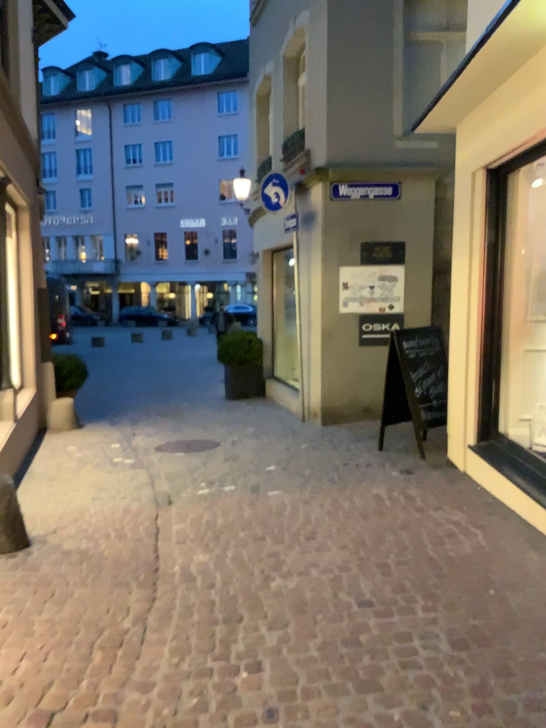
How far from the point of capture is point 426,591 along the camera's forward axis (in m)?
3.01

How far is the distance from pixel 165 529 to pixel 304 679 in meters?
1.97

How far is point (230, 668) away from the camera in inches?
95.0

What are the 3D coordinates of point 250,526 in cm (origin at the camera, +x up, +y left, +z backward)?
(-115, 15, -412)

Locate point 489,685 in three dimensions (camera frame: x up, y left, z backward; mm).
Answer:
(-1203, -794, -2229)

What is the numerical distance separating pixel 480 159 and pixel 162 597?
146 inches

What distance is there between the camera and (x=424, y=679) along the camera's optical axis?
7.47ft

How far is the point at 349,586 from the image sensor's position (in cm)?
312

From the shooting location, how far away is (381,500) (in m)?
4.58

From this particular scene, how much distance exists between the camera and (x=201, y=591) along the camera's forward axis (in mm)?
3131

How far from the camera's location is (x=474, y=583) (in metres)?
3.09

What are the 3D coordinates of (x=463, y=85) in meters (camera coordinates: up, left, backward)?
(1.91, -1.35, -4.29)

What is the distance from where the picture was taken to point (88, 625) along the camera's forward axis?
277 cm

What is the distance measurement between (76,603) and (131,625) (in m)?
0.38

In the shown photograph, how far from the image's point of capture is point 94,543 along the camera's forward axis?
382cm
